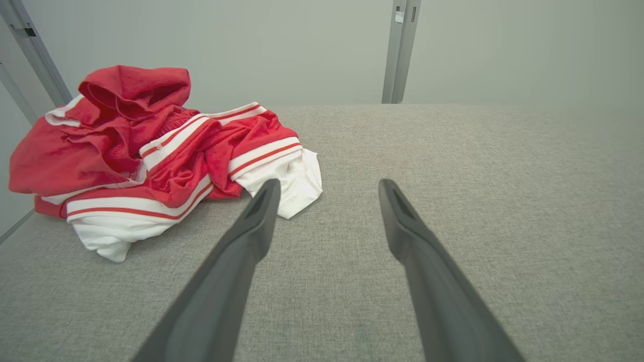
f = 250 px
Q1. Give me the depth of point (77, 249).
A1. About 20.9 cm

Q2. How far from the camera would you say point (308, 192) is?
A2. About 23.3 cm

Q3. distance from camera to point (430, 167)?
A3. About 27.7 cm

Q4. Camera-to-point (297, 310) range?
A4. About 16.9 cm

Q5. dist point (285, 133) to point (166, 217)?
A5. About 14.0 cm

